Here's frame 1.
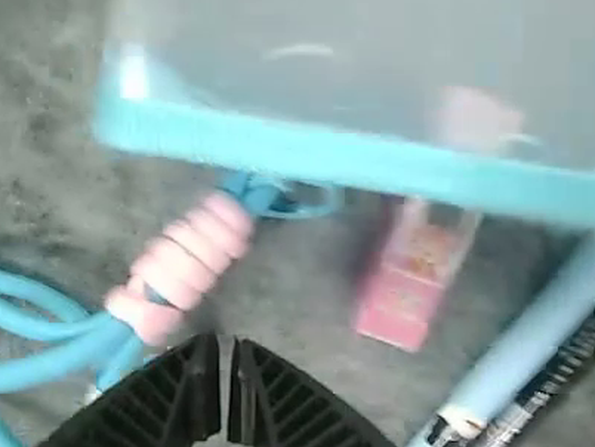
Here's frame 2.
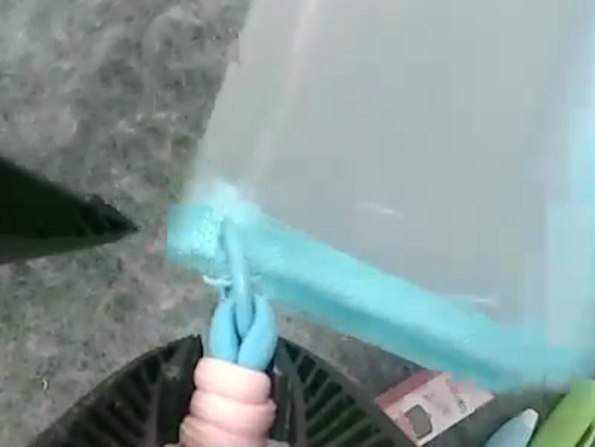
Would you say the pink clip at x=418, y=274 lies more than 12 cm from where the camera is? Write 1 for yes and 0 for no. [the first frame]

1

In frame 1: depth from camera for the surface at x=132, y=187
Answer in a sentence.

The camera sees the surface at x=132, y=187 at a depth of 15.7 cm.

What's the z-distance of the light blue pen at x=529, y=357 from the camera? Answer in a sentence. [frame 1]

Seen from the camera, the light blue pen at x=529, y=357 lies at a depth of 17.0 cm.

